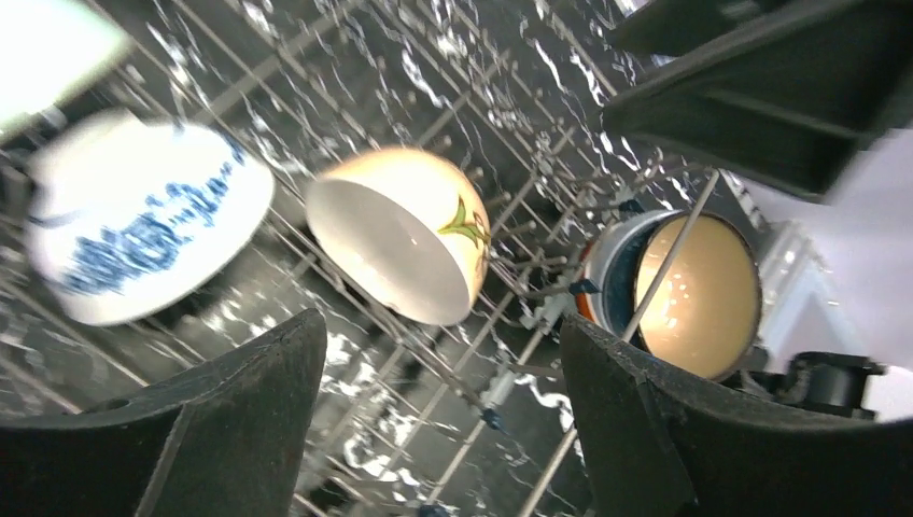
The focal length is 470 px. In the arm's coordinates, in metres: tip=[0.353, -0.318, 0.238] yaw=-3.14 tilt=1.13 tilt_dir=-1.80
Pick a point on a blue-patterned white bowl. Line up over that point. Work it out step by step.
Blue-patterned white bowl: at (153, 196)
Going straight down, the gripper lands at: (315, 339)
Gap right in the image ≈ -0.094 m
Gap up in the image ≈ 0.052 m
Image right, in the arm's axes = (cos(yaw), sin(yaw)) = (cos(-3.14), sin(-3.14)) = (-1.000, -0.002)
Image up, in the arm's axes = (-sin(yaw), cos(yaw)) = (0.002, -1.000)
Move = gap right × image right + gap up × image up = -0.094 × (-1.000, -0.002) + 0.052 × (0.002, -1.000) = (0.094, -0.052) m
Goal = tip + move = (0.353, -0.318) + (0.094, -0.052) = (0.447, -0.370) m
Distance to move = √(0.094² + (-0.052)²) = 0.107 m
Lined up already (within 0.02 m)? 0.107 ≥ 0.02, so no
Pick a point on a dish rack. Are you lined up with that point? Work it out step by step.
Dish rack: at (541, 236)
Going straight down, the gripper lands at: (315, 339)
Gap right in the image ≈ 0.202 m
Gap up in the image ≈ 0.101 m
Image right, in the arm's axes = (cos(yaw), sin(yaw)) = (cos(-3.14), sin(-3.14)) = (-1.000, -0.002)
Image up, in the arm's axes = (-sin(yaw), cos(yaw)) = (0.002, -1.000)
Move = gap right × image right + gap up × image up = 0.202 × (-1.000, -0.002) + 0.101 × (0.002, -1.000) = (-0.202, -0.101) m
Goal = tip + move = (0.353, -0.318) + (-0.202, -0.101) = (0.151, -0.419) m
Distance to move = √((-0.202)² + (-0.101)²) = 0.226 m
Lined up (within 0.02 m)? 0.226 ≥ 0.02, so no
